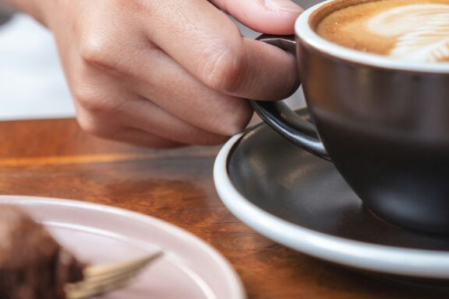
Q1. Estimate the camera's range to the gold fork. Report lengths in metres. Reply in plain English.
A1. I'd estimate 0.369 m.

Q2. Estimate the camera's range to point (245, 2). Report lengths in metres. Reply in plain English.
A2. I'd estimate 0.490 m.

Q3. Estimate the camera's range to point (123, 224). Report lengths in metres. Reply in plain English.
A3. I'd estimate 0.406 m.

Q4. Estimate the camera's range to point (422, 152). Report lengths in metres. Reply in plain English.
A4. I'd estimate 0.394 m.

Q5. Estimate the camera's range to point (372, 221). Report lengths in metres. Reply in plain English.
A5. I'd estimate 0.434 m.

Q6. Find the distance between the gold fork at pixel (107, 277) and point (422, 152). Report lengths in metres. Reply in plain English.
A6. Close to 0.101 m.

